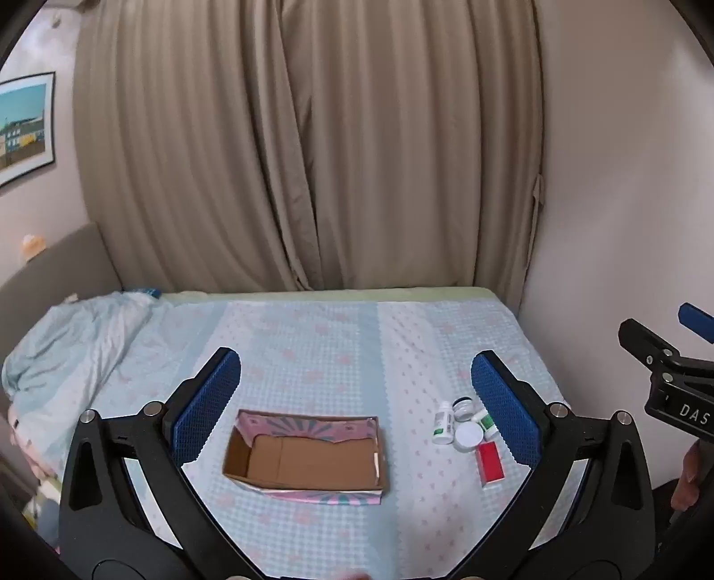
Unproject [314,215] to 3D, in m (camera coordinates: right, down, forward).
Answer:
(-0.156, -0.229, 1.005)

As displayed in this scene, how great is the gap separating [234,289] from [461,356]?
0.878 m

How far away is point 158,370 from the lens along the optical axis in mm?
611

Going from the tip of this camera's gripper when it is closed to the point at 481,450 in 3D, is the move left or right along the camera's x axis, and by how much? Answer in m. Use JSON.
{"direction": "right", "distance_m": 0.261}

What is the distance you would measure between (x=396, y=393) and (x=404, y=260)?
561 millimetres

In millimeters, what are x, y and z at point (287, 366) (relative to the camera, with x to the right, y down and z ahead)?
(-184, 241, 698)

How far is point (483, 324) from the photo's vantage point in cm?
87.5

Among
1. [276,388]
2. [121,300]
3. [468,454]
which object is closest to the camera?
[468,454]

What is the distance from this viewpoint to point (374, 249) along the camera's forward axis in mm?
1030

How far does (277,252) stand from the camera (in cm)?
98.4

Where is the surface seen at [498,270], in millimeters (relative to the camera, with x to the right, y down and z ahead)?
(625, -27, 1101)

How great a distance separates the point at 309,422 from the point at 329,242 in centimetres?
71.0

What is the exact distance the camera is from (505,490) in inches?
14.07

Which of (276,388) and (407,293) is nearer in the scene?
(276,388)

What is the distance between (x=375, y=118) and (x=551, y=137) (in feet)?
2.395

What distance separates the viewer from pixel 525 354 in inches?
28.54

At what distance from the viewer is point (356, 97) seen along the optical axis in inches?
30.98

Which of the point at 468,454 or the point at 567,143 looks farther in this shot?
the point at 567,143

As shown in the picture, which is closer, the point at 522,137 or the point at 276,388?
the point at 276,388

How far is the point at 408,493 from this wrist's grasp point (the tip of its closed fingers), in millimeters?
466

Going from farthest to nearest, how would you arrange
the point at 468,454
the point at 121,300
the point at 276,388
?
the point at 121,300 > the point at 276,388 > the point at 468,454

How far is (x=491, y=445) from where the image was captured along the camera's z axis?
17.66 inches

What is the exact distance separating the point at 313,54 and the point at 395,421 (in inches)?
43.33

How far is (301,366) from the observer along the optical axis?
70.3 cm

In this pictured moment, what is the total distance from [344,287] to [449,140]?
709 millimetres

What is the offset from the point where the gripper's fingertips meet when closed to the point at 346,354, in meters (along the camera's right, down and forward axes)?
(-0.027, 0.183, 0.620)

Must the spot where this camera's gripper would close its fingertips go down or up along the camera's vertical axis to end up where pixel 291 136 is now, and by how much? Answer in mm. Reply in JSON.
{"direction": "up", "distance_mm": 510}
